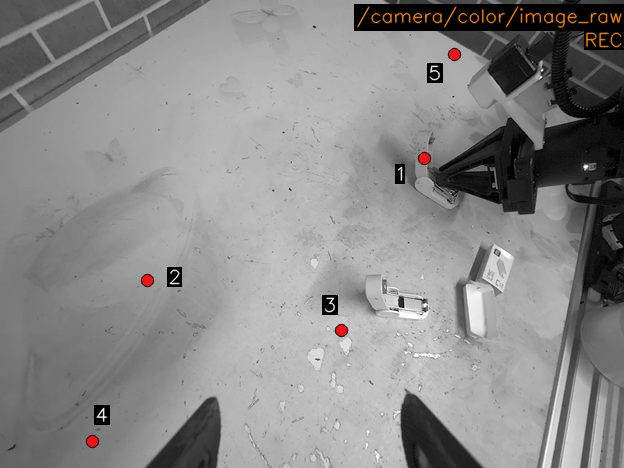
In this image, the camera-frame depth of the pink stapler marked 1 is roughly 0.35 m.
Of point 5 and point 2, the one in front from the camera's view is point 2.
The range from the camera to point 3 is 0.29 m.
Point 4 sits 0.21 m from the camera.
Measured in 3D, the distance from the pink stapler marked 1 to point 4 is 0.44 m.
